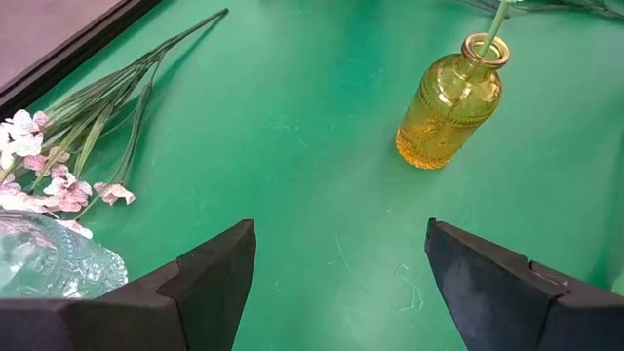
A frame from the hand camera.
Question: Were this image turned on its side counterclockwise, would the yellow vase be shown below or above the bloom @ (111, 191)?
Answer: Above.

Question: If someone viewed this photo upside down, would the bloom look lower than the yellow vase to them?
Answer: No.

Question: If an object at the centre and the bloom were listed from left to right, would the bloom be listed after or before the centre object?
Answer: Before.

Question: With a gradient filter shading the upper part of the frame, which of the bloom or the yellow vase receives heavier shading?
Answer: The yellow vase.

